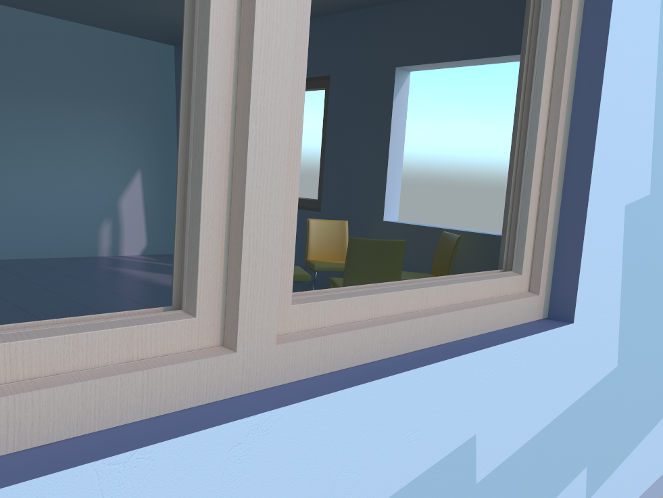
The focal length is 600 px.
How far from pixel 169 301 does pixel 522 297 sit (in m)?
3.67

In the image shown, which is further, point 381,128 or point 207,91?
point 381,128

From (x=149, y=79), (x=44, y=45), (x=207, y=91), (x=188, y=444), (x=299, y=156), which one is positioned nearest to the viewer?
(x=188, y=444)

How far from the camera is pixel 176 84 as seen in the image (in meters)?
7.27

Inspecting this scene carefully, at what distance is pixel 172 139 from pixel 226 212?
6813 millimetres

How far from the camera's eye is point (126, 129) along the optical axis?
269 inches

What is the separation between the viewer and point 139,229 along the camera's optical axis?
6941 millimetres

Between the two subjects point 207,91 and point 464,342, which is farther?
point 464,342

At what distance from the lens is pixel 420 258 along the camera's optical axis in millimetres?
4817

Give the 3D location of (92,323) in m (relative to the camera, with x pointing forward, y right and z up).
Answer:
(0.71, -0.28, -0.09)

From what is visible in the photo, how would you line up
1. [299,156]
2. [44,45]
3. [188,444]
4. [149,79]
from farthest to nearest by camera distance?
[149,79], [44,45], [299,156], [188,444]

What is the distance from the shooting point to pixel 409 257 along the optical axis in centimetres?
489

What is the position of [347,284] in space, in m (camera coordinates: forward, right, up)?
(3.59, 0.10, -0.21)

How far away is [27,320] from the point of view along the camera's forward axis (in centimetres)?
380

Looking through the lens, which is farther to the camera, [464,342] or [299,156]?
[464,342]

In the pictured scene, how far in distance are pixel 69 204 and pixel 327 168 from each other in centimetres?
290

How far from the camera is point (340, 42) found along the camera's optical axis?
5.36 meters

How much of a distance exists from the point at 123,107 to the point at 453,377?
653cm

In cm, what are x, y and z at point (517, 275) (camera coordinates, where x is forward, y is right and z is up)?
(142, 44, -6)

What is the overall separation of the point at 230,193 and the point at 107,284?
185 inches

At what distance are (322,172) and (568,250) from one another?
14.1 feet

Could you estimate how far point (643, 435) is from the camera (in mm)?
2027

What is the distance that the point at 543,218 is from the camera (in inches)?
57.1
